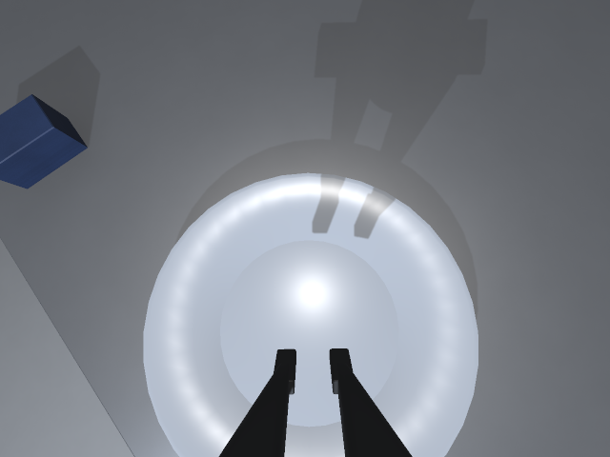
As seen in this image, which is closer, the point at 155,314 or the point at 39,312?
the point at 155,314

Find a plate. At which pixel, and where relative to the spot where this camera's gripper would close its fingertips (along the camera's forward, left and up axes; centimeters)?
(312, 301), offset (5.4, -0.1, 1.7)

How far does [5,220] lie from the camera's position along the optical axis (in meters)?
0.249

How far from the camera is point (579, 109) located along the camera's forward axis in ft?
0.828

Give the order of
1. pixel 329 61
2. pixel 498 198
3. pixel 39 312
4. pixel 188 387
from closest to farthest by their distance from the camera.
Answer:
1. pixel 188 387
2. pixel 498 198
3. pixel 329 61
4. pixel 39 312

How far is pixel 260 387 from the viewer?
8.56 inches

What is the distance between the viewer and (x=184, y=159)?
0.834ft

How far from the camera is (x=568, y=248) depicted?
0.233m

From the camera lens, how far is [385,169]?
24.8 cm

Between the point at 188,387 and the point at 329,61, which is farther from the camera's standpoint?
the point at 329,61

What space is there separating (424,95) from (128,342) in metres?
0.305

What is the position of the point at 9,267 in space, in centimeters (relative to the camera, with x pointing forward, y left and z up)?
(88.4, 85.0, -11.1)

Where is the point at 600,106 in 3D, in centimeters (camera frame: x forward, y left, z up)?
(25.2, -24.3, 10.0)

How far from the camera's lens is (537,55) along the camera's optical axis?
0.262 metres

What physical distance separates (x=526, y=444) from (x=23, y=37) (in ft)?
1.716

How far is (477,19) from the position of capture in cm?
27.0

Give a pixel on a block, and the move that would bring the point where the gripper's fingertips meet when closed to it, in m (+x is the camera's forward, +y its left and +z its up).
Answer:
(35, 142), offset (0.051, 0.201, 0.134)

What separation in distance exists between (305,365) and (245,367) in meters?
0.043

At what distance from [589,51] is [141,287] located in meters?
0.416
